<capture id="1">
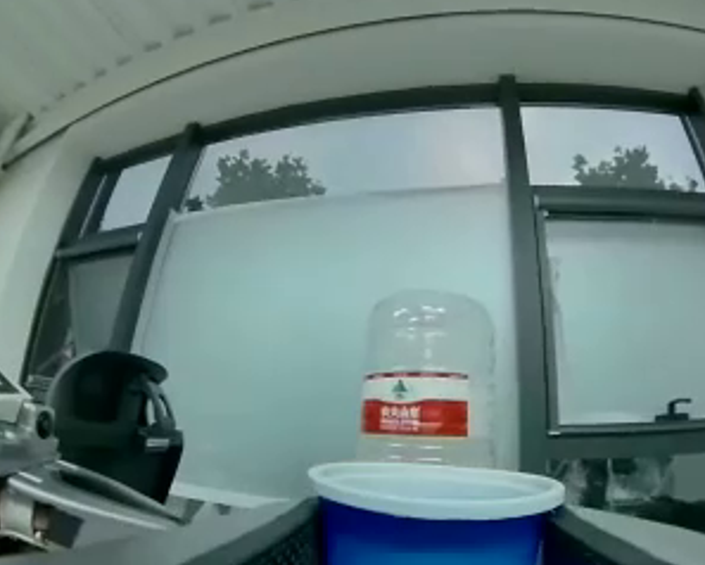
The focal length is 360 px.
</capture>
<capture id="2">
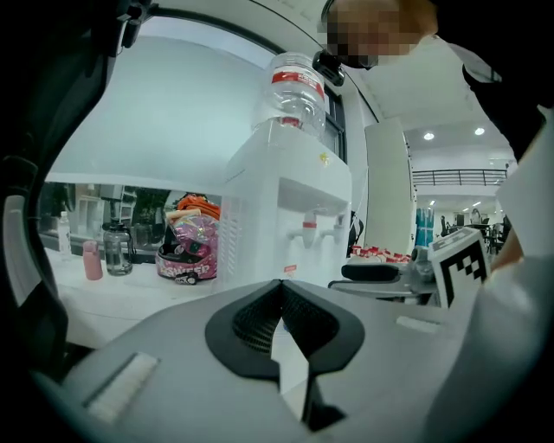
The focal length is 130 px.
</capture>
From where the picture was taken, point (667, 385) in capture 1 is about 79.6 centimeters away.
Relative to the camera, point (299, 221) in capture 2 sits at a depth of 26.0 centimeters.
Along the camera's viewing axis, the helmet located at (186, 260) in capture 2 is 39.7 centimeters out.
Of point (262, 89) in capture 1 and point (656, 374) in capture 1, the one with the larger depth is point (262, 89) in capture 1.
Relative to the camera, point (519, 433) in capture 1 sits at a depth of 87.2 centimeters.
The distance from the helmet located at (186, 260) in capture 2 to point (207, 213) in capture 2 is 23.4 centimeters.
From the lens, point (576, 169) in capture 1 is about 122.9 centimeters away.
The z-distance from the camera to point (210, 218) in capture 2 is 49.8 centimeters.
